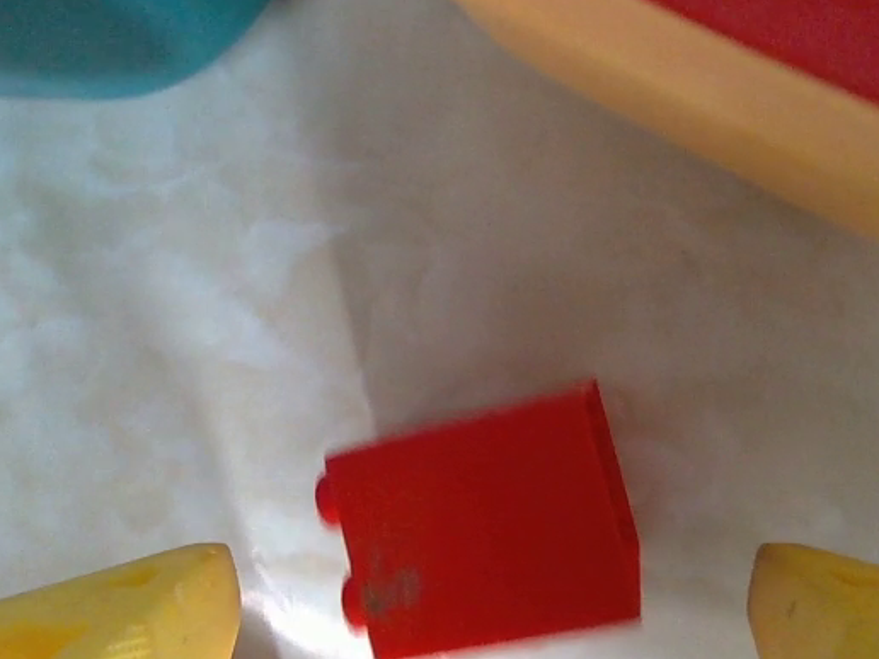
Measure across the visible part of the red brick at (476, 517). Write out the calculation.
True size ≈ 3.1 cm
Opposite edges: (453, 423), (508, 642)
Size in the image = √((508 − 453)² + (642 − 423)²) = 226 px
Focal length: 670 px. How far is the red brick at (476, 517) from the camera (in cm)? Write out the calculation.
Distance = focal length × true size ÷ size in the image = 670 × 3.1 ÷ 226 = 9.2 cm
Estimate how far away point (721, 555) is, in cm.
11.5
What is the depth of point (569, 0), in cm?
5.5
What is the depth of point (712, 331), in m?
0.115
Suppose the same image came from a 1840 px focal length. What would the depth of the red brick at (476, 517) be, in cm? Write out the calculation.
Distance = focal length × true size ÷ size in the image = 1840 × 3.1 ÷ 226 = 25.2 cm
